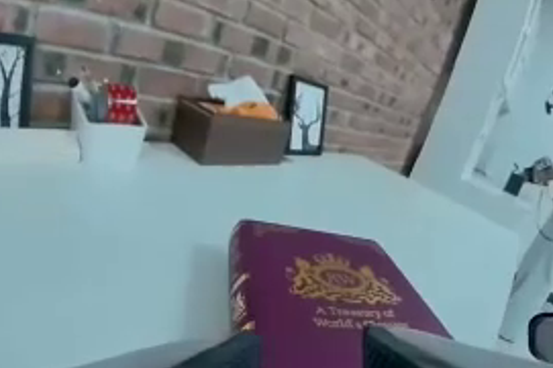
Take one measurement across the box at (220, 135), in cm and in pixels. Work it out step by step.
Real size ≈ 20.8 cm
Edges: (174, 124), (281, 151)
Size in pixels = sqrt((281 - 174)^2 + (151 - 124)^2) = 110 px
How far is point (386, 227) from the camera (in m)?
0.52
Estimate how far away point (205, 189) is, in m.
0.42
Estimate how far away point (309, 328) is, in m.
0.19
